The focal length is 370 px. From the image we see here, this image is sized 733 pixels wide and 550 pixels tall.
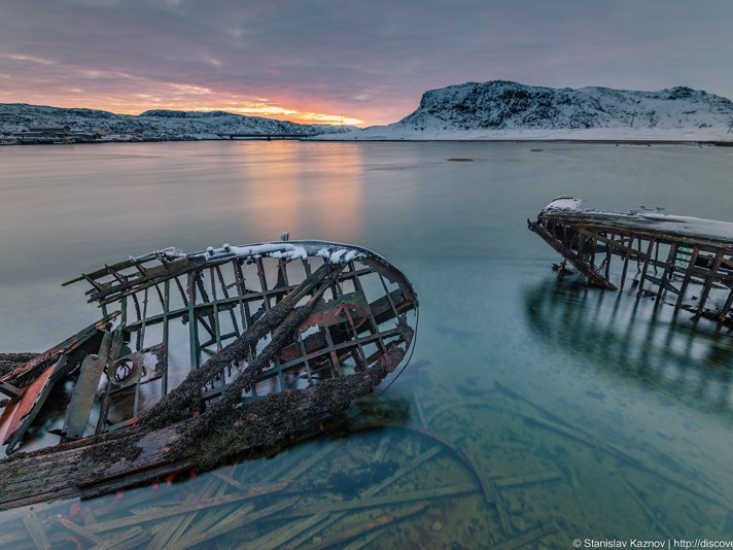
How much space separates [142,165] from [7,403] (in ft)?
275

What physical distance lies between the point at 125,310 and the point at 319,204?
30337mm

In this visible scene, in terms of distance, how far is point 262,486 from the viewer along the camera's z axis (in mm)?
7326

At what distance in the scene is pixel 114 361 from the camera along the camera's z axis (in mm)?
9299

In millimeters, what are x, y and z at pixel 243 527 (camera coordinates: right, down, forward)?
(-2234, 4574, 6597)

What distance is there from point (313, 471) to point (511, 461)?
14.2 ft

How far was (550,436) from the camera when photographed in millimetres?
8809

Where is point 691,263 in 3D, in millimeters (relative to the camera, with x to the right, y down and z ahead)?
(11911, -429, 13653)

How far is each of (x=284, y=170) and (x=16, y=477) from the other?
72729mm

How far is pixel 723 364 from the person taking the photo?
37.2 feet

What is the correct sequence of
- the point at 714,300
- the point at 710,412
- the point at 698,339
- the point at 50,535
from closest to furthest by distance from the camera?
the point at 50,535, the point at 710,412, the point at 698,339, the point at 714,300

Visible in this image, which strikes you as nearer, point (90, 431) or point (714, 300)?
point (90, 431)

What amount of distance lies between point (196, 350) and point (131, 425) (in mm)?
1984

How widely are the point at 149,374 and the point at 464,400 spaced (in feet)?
28.9

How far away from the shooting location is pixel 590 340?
1290cm

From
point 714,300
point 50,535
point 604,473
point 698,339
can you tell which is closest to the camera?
point 50,535

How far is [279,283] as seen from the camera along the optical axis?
10821 mm

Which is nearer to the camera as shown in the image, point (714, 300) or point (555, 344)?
point (555, 344)

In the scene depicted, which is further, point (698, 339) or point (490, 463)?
point (698, 339)

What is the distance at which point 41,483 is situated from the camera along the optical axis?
6.41 metres

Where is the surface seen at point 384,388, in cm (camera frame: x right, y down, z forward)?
(49, 316, 1019)

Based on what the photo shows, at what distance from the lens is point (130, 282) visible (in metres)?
9.44

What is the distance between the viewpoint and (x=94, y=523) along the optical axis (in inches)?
255
